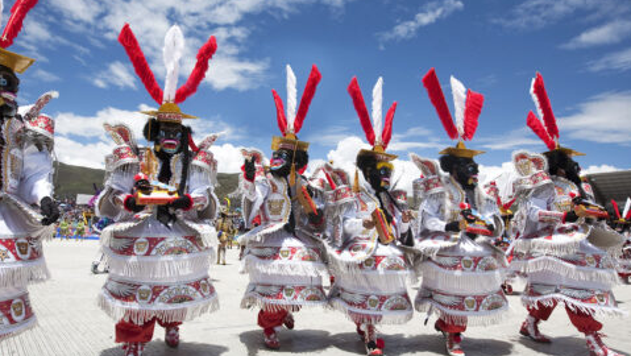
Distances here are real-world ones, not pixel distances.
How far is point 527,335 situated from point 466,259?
192 centimetres

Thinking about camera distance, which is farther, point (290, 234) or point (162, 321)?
point (290, 234)

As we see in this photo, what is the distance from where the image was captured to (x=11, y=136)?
3.07 metres

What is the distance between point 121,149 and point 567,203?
191 inches

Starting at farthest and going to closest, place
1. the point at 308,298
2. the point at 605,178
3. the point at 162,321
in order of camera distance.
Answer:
the point at 605,178 → the point at 308,298 → the point at 162,321

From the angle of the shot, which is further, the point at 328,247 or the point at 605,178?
the point at 605,178

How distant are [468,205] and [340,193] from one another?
56.7 inches

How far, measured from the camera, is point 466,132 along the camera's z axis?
5318mm

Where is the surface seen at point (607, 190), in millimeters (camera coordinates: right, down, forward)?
(16428, 661, 25086)

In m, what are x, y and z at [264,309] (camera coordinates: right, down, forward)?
(-0.57, 1.42, 4.61)

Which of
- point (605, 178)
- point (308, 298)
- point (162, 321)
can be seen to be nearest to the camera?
point (162, 321)

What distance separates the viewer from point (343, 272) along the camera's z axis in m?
4.68

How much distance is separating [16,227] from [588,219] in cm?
567

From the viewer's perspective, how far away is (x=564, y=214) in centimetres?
490

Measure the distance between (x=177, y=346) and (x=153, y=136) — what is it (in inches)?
89.2

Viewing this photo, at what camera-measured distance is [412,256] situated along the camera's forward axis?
500 cm

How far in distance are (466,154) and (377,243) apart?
1.58m

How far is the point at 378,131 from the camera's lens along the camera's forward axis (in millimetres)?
5203

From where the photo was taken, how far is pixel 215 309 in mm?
4130

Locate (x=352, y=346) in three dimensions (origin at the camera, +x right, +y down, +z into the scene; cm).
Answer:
(41, 193, 499)

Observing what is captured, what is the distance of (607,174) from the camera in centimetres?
2461

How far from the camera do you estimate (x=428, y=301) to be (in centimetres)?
500

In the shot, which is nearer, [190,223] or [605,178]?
[190,223]
